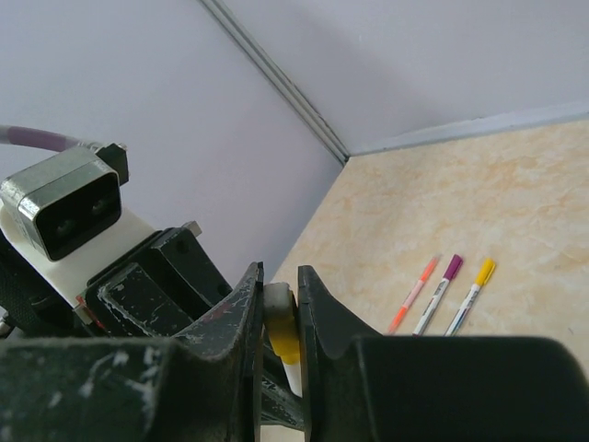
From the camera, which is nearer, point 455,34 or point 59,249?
point 59,249

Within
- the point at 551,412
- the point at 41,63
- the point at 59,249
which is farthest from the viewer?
the point at 41,63

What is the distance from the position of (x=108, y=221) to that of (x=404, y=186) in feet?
2.081

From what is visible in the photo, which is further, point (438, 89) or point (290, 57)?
point (290, 57)

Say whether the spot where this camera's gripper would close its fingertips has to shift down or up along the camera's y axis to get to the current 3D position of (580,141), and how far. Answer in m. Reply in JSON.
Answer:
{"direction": "up", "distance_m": 0.140}

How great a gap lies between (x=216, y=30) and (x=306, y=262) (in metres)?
0.565

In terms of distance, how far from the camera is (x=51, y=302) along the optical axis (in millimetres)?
230

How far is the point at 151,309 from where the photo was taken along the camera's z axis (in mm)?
174

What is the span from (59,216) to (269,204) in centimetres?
75.5

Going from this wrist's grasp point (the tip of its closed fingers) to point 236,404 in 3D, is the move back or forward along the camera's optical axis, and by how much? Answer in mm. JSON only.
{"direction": "back", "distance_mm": 95}

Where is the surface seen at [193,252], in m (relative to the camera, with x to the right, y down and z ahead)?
(-0.055, 0.016, 0.198)

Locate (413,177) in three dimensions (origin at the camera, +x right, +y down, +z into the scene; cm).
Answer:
(24.1, -9.4, 72.8)

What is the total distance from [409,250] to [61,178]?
1.794 ft

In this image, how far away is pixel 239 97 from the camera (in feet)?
2.806

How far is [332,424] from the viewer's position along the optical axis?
0.196 ft

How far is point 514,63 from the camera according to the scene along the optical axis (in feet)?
1.875

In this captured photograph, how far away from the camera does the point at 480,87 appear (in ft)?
2.093

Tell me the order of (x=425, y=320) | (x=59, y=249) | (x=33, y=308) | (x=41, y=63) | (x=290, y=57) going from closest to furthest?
1. (x=59, y=249)
2. (x=33, y=308)
3. (x=425, y=320)
4. (x=41, y=63)
5. (x=290, y=57)

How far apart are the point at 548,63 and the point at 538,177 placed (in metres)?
0.177

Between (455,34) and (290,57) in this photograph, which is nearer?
(455,34)

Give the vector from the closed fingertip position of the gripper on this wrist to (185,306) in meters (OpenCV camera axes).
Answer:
(-0.056, 0.025, 0.049)

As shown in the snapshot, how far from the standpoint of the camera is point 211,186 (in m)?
0.826

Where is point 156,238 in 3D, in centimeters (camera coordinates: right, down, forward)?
(-7.6, 0.8, 19.8)

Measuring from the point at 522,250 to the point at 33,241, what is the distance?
1.724 ft

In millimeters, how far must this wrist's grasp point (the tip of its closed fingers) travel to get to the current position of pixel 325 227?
689

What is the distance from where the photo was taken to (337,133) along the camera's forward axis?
984mm

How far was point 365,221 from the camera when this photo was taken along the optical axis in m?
0.745
